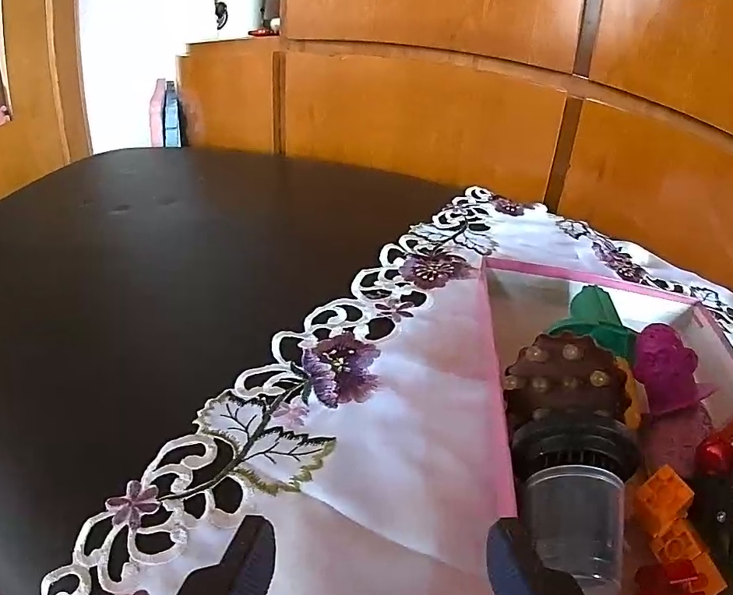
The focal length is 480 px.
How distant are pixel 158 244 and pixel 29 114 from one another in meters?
1.514

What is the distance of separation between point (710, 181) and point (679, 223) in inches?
2.59

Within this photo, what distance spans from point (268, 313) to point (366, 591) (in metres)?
0.203

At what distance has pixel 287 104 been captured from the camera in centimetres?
63.9

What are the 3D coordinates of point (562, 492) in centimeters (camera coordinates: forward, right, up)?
(15.7, 7.4, -7.0)

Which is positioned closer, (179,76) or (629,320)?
(629,320)

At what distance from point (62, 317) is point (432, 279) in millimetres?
289

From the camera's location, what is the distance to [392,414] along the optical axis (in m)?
0.243

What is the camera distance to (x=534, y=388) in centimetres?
20.5

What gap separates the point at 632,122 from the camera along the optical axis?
45.2cm

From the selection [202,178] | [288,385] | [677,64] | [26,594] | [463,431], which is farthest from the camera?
[202,178]

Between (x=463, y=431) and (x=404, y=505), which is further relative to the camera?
(x=463, y=431)

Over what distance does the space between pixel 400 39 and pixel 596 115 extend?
0.796ft

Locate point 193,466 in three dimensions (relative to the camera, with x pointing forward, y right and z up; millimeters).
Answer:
(210, -85, -78)

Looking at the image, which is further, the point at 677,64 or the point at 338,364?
the point at 677,64

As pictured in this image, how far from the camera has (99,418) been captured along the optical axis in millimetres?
235

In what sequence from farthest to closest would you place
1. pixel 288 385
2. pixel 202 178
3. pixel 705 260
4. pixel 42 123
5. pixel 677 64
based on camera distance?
1. pixel 42 123
2. pixel 202 178
3. pixel 705 260
4. pixel 677 64
5. pixel 288 385

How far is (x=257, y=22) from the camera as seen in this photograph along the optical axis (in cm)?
69.1

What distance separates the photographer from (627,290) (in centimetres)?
32.6

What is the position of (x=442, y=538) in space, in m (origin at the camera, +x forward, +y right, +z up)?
(0.181, 0.032, -0.100)

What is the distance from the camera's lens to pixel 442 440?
0.755ft

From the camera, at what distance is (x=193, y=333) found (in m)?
0.302

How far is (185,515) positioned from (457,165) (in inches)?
20.10
